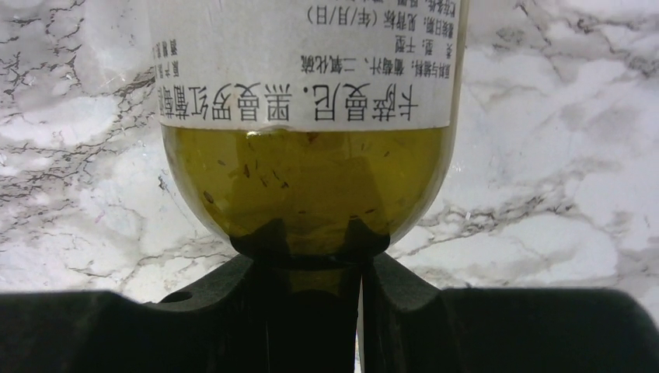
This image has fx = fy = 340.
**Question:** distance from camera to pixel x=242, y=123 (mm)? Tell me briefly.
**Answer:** From the viewpoint of this photo, pixel x=242, y=123 is 71 mm away.

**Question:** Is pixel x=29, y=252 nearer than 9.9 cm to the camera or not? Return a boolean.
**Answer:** false

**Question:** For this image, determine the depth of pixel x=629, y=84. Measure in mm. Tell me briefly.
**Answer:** The z-distance from the camera to pixel x=629, y=84 is 177 mm.

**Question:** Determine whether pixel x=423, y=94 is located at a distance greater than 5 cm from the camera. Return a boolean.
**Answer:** true

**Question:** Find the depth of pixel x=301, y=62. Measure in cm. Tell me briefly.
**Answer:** The camera is separated from pixel x=301, y=62 by 6.7 cm.

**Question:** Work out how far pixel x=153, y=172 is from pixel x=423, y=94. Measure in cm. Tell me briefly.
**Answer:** The estimated distance from pixel x=423, y=94 to pixel x=153, y=172 is 17.8 cm.

